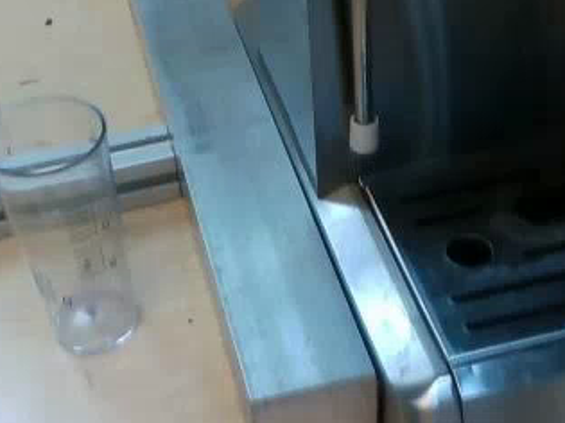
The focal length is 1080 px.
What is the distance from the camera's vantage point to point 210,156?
52.8 cm

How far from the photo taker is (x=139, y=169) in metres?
0.56

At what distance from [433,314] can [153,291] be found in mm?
160

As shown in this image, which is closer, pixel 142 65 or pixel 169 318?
pixel 169 318

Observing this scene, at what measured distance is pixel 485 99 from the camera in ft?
1.59

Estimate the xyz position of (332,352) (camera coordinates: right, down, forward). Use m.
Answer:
(0.020, 0.056, 0.429)

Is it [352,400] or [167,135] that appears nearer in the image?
[352,400]

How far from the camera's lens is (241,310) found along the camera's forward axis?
1.475 feet

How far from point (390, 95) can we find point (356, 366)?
12.1 centimetres

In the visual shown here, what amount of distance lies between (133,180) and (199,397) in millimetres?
138

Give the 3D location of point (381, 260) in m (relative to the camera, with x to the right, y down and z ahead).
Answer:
(0.042, 0.021, 0.462)

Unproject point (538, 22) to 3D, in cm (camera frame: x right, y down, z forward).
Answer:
(10.7, -7.9, 46.7)

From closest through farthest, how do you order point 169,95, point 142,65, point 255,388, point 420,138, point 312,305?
point 255,388 < point 312,305 < point 420,138 < point 169,95 < point 142,65

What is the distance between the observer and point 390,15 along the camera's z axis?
0.44 metres

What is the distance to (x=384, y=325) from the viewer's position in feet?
1.43

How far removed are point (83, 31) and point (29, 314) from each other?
0.816ft

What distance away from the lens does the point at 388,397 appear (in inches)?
16.61

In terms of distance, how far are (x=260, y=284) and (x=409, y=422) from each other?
9.0 centimetres

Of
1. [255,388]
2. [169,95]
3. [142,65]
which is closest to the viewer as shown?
[255,388]

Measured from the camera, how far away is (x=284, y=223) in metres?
0.49

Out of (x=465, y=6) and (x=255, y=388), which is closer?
(x=255, y=388)

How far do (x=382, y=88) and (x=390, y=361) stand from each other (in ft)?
0.39

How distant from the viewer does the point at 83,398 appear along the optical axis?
0.49 meters
